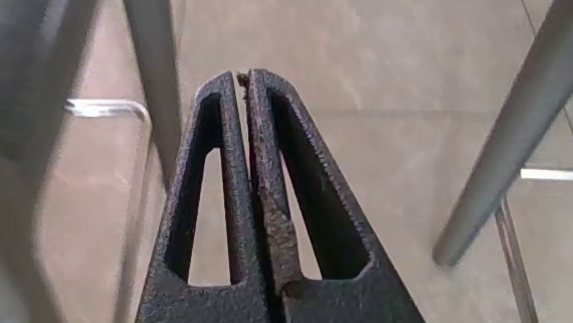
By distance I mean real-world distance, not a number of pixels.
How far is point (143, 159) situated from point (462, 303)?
0.482 metres

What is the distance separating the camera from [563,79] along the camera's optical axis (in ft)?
1.929

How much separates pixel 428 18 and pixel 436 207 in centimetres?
39.3

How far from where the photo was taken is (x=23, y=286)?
0.833 feet

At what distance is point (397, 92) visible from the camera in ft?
3.509

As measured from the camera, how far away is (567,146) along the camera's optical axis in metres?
1.028

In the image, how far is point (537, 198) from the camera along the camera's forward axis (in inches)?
38.15

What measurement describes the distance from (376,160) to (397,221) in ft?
0.346

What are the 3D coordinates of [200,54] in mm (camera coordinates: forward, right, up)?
(1099, -149, 184)

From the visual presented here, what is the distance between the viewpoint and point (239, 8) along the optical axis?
1173 mm

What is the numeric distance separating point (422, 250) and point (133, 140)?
0.447m

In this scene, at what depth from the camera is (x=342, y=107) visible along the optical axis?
1047 millimetres

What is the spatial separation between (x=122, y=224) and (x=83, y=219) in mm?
56

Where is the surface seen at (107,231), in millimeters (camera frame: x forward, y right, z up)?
(887, -251, -98)

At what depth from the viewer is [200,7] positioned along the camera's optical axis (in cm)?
116.8

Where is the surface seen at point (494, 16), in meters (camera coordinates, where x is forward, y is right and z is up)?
(1.180, 0.361, 0.257)

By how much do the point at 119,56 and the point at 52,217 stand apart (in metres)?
0.326

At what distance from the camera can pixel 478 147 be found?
1015mm
